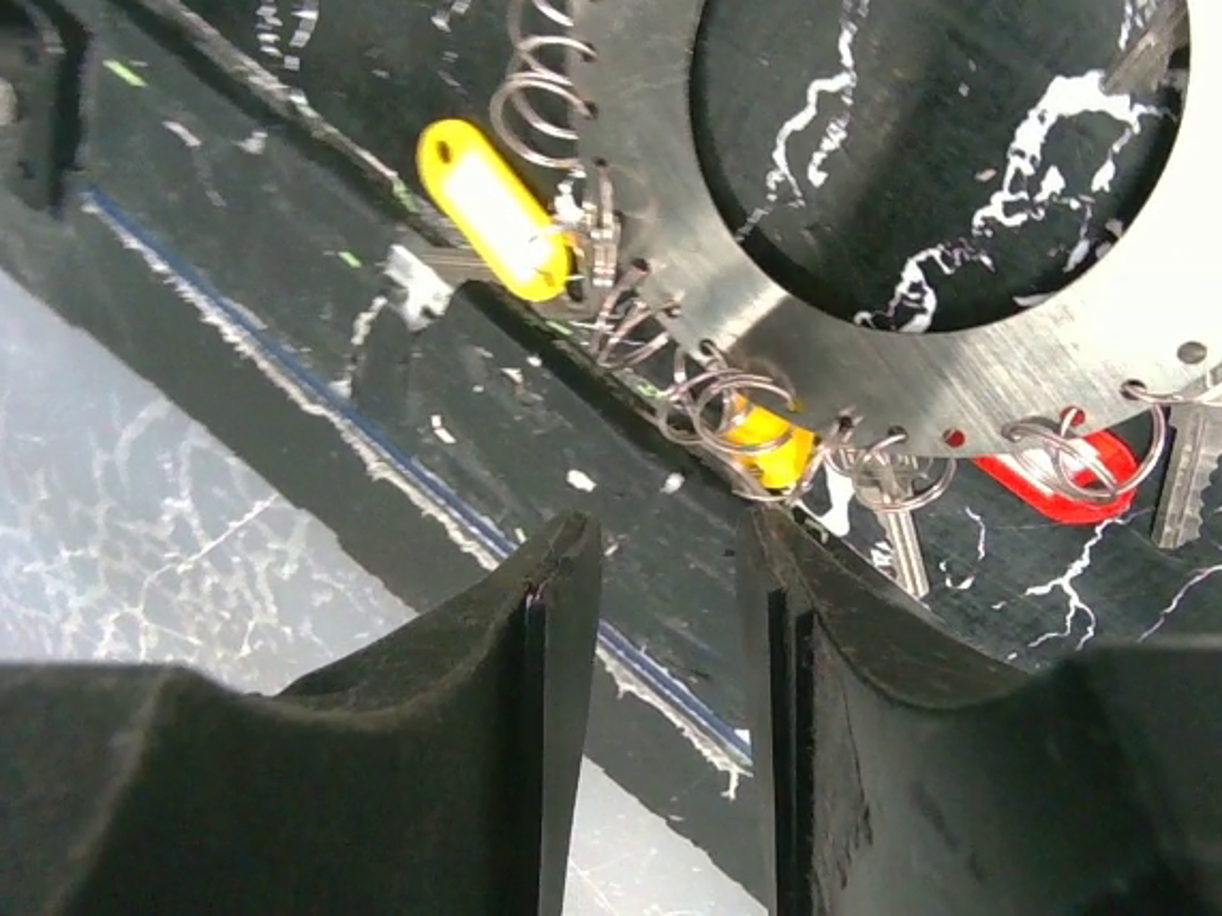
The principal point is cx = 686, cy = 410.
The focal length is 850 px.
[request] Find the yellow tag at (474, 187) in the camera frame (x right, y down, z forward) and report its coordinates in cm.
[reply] (-5.0, -5.3, 19.8)
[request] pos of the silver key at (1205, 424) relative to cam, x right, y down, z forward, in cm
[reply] (9.9, 0.3, 15.8)
